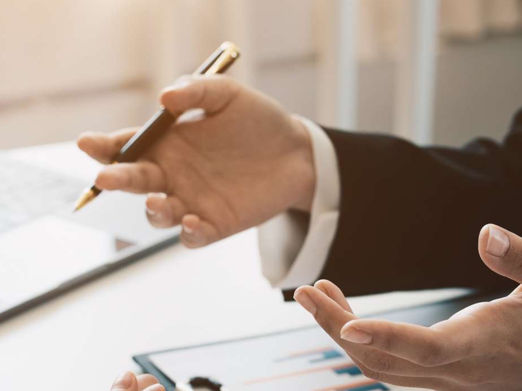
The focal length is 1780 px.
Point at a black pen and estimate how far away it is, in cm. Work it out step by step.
Position in the image: (166, 116)
Endpoints: (76, 208), (235, 44)
Apparent span = √((235 − 76)² + (208 − 44)²) = 228 px
True span ≈ 14.2 cm
Distance from the camera = focal length × true span / apparent span = 1780 × 14.2 / 228 = 110.9 cm
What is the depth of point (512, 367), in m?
0.90
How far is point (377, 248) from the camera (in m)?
1.16
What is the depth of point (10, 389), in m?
1.07
